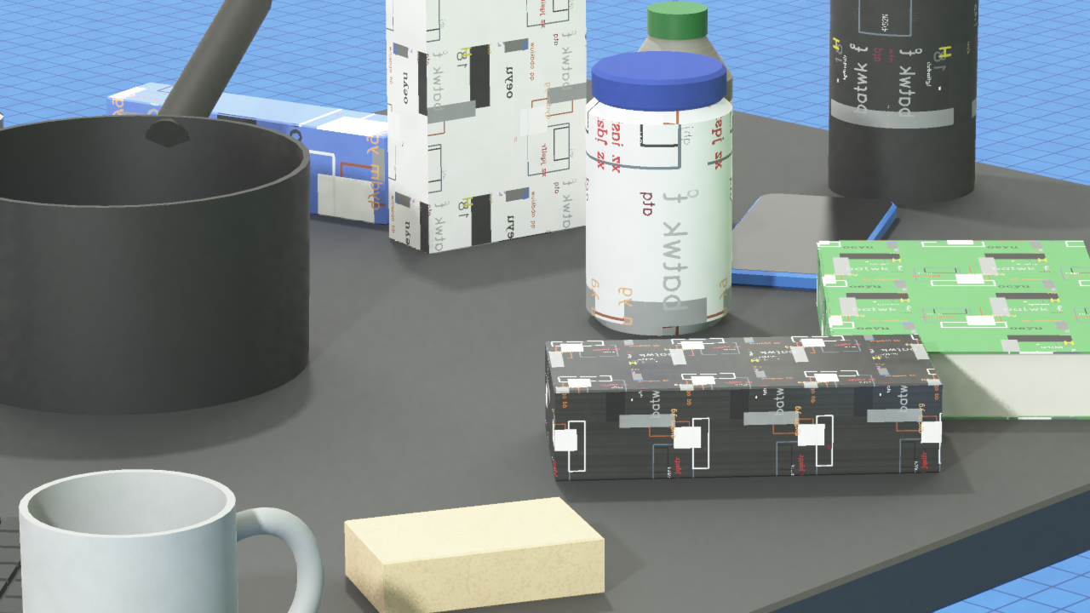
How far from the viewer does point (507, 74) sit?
2.309m

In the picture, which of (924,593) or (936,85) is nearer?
(924,593)

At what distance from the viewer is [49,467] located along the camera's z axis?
78.18 inches

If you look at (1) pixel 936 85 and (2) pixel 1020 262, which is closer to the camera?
(2) pixel 1020 262

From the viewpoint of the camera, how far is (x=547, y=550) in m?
1.816

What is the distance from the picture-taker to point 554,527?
72.21 inches

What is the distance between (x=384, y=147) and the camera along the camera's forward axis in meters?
2.350

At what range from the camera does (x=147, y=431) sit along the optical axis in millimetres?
2034

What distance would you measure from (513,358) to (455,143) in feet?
0.647

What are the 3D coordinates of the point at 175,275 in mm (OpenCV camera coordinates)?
(-161, -14, 2043)

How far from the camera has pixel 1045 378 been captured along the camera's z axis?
204.1cm

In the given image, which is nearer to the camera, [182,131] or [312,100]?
[182,131]

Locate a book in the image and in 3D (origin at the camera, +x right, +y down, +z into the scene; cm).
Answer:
(973,317), at (19.1, 0.5, 208.6)

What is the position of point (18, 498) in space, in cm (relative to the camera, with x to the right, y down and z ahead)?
(-21.9, 8.0, 194.6)

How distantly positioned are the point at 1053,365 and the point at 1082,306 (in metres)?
0.071

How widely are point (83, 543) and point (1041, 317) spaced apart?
0.594m

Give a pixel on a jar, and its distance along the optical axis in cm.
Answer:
(658, 193), 214.6 cm

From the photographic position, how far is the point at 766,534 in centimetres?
189.7

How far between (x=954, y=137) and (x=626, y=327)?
0.300 metres
